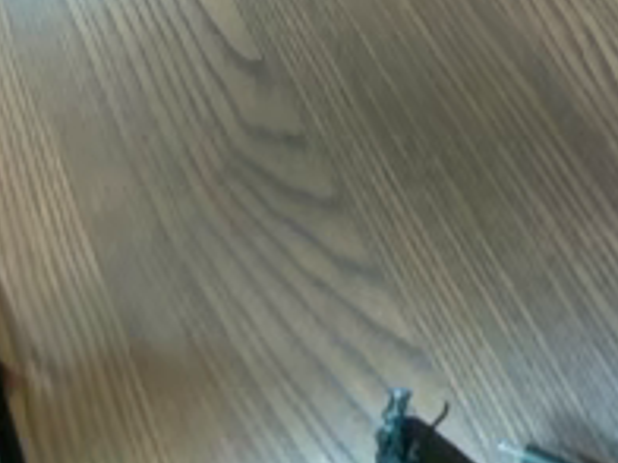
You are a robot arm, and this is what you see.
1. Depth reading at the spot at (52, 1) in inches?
19.9 inches
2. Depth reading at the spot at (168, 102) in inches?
17.9 inches
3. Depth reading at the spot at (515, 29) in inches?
14.5 inches
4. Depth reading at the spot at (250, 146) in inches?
16.8 inches
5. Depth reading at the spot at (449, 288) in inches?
14.8 inches
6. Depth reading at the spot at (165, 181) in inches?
17.8 inches
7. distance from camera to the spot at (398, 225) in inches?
15.3 inches
